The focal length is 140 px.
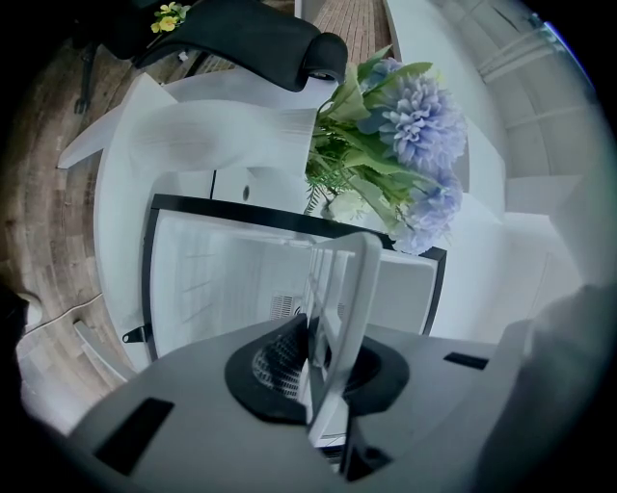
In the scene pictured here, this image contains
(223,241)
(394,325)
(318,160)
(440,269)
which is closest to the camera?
(318,160)

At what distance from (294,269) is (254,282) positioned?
0.104 m

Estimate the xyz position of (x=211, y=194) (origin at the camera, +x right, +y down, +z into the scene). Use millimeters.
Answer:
(-250, -128, 320)

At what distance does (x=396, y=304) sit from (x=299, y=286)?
0.220 metres

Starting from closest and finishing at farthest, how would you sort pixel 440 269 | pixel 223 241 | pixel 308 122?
1. pixel 308 122
2. pixel 440 269
3. pixel 223 241

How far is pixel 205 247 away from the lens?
26.0cm

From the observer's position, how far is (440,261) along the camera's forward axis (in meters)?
0.181

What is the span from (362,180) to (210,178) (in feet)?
1.176

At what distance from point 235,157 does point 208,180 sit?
0.241 m

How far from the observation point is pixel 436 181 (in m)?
0.061

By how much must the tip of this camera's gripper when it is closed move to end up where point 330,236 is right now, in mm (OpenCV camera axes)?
(16, -64, 56)

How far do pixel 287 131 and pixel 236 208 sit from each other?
10.0 cm

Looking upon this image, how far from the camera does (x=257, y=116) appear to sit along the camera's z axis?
0.107 m

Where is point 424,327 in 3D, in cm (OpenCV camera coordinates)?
(18.1, 13.1, 17.5)

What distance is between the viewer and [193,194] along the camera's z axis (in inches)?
9.85

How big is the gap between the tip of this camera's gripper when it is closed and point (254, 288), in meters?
0.276

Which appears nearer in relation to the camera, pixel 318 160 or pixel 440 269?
pixel 318 160

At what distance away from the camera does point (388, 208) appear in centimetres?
10.4

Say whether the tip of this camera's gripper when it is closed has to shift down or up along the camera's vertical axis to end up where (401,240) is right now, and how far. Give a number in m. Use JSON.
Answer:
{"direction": "up", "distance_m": 0.057}

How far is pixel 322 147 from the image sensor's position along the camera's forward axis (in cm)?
13.6

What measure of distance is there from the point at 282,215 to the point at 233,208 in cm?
5.9

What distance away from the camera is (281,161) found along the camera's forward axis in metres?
0.133

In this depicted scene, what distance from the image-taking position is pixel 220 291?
1.077 feet

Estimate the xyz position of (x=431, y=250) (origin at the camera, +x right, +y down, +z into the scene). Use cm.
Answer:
(18.1, 0.9, 17.9)

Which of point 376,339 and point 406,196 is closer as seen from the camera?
point 376,339

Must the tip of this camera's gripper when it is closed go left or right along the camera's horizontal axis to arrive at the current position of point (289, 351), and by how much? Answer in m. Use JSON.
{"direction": "left", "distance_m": 0.021}

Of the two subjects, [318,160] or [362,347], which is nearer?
[362,347]
